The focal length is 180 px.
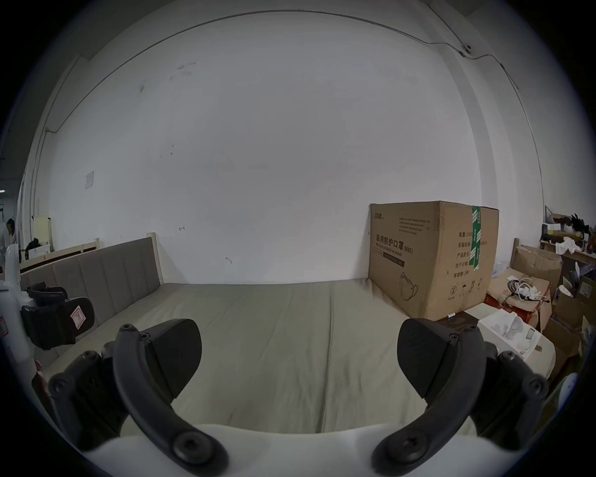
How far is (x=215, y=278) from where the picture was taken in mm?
1109

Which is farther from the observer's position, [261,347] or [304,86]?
[304,86]

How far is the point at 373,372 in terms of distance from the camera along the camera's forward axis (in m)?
0.384

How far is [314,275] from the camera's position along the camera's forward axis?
1139 millimetres

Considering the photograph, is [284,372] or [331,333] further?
[331,333]

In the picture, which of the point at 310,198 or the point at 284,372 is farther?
the point at 310,198

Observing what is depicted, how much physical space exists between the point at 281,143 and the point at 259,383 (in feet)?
3.876

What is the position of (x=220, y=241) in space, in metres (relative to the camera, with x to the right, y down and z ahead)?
(-0.501, 0.019, 1.075)

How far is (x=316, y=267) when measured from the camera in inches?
44.61

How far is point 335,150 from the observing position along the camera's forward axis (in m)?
1.021

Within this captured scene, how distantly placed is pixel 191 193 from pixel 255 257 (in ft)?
2.023

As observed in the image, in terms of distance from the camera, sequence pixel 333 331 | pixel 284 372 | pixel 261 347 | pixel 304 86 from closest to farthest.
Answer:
1. pixel 284 372
2. pixel 261 347
3. pixel 333 331
4. pixel 304 86

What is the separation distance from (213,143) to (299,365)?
1.280m

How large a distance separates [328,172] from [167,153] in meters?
1.171

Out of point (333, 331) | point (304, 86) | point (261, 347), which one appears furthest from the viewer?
point (304, 86)

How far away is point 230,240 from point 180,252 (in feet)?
1.350

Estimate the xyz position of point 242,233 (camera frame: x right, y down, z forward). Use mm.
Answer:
(-351, -32, 1075)

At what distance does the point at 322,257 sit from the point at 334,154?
670mm

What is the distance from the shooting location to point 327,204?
1.076 meters

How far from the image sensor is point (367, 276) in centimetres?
116.1

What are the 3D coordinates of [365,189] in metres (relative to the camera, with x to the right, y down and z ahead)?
(0.441, -0.323, 1.069)

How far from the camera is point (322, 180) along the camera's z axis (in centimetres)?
105.1

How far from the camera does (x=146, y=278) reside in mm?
875
